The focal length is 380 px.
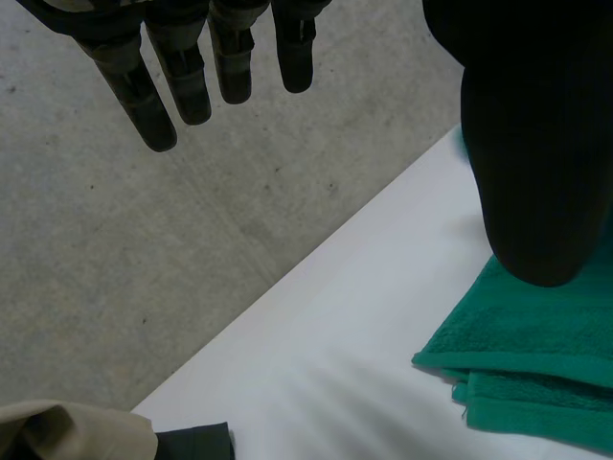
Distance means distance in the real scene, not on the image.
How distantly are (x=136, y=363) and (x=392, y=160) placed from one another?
0.632 meters

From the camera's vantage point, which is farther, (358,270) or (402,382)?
(358,270)

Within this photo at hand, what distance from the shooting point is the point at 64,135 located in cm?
57.1

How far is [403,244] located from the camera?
505mm

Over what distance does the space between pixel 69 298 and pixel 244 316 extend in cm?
27.2

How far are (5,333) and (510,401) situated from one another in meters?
0.642

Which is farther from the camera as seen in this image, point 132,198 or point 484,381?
point 132,198

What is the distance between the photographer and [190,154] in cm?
64.7

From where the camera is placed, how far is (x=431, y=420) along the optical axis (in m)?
0.251

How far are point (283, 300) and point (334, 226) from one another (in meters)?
0.217

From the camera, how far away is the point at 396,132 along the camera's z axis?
32.62 inches

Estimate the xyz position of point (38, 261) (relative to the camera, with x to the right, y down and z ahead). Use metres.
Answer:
(-0.400, 0.042, 0.555)

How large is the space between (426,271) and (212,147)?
1.431ft

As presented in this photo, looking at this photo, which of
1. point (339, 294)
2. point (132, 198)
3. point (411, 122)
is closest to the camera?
point (339, 294)

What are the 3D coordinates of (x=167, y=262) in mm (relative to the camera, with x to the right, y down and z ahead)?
(-235, 48, 630)

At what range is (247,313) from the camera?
66.3 cm

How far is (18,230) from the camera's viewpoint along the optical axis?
545mm

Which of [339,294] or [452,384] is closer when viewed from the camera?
[452,384]

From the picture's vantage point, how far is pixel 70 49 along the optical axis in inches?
22.65

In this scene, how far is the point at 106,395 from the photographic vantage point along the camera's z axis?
0.590 m

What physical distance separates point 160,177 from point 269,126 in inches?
8.70

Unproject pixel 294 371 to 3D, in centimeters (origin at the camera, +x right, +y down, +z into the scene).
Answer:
(-1.4, 14.8, 40.2)

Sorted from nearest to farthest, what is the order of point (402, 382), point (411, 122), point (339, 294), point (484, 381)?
1. point (484, 381)
2. point (402, 382)
3. point (339, 294)
4. point (411, 122)
